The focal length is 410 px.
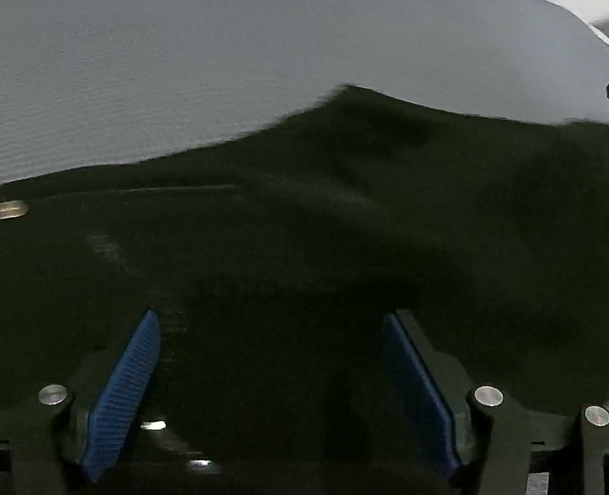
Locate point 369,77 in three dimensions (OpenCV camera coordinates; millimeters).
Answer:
(50, -124, 281)

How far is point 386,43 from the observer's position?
31.4 centimetres

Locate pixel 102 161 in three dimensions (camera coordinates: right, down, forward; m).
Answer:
(-0.109, -0.045, 0.198)

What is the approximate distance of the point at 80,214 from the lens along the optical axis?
0.503 feet

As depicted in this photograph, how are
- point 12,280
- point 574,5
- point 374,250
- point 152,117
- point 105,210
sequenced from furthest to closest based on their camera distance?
1. point 574,5
2. point 152,117
3. point 374,250
4. point 105,210
5. point 12,280

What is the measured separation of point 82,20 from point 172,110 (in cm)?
14.9

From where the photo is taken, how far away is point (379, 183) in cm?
21.5

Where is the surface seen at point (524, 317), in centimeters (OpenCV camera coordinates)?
(11.7, 3.9, 19.1)

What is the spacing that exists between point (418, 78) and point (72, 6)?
0.31 m

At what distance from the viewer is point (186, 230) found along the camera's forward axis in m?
0.16

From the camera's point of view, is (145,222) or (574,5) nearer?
(145,222)

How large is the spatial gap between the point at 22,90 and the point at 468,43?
40.3 cm

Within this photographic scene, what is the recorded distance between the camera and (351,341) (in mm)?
160

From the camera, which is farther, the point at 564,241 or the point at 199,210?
the point at 564,241

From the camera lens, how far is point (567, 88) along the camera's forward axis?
14.59 inches

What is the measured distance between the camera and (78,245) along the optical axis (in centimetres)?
14.7

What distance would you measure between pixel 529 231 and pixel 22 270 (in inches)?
10.62

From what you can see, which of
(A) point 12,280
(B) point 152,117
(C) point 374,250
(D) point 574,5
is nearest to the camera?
(A) point 12,280

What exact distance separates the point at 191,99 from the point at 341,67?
116 mm

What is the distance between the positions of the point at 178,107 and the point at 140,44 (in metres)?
0.08

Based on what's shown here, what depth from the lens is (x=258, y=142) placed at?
213 millimetres

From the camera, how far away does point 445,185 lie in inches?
8.94

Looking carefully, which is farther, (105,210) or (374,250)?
(374,250)
